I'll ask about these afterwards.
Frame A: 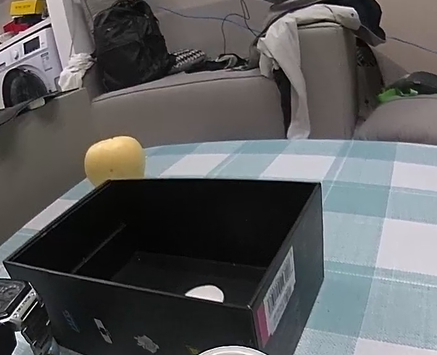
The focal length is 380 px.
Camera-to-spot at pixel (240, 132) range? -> 1.51 m
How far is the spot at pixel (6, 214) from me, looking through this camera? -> 0.49 m
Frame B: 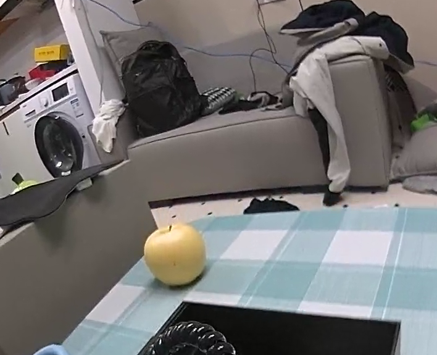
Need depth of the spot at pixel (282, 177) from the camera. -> 1.50 m
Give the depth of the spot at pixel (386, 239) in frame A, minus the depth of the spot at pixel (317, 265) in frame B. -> -0.14 m
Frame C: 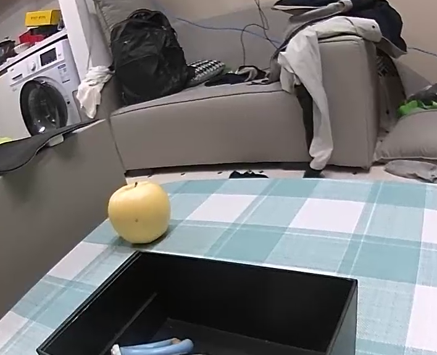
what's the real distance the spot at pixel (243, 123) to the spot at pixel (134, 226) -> 1.09 m
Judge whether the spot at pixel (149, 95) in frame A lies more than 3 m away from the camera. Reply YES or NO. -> NO
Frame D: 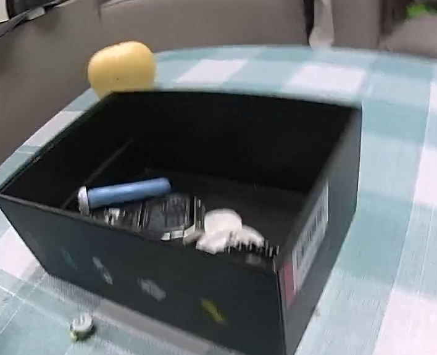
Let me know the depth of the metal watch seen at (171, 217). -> 0.22 m
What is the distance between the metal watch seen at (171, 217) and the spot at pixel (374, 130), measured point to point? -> 0.19 m
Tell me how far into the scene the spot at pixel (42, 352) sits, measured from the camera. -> 0.18 m
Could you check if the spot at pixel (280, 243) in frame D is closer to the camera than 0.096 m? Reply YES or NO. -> NO
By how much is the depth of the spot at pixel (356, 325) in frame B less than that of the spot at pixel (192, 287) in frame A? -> 0.05 m
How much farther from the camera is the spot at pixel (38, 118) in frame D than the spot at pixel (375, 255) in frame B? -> 0.09 m
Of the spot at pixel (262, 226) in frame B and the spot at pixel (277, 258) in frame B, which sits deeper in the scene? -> the spot at pixel (262, 226) in frame B
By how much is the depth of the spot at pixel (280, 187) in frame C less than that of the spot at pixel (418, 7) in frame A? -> 1.07 m
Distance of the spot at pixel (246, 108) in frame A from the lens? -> 1.45 m
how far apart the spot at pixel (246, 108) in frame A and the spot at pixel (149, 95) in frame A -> 0.43 m
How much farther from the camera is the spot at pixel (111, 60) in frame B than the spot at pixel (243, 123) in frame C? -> 0.59 m
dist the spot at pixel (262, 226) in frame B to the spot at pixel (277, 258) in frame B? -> 0.10 m
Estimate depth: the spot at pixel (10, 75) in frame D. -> 0.45 m
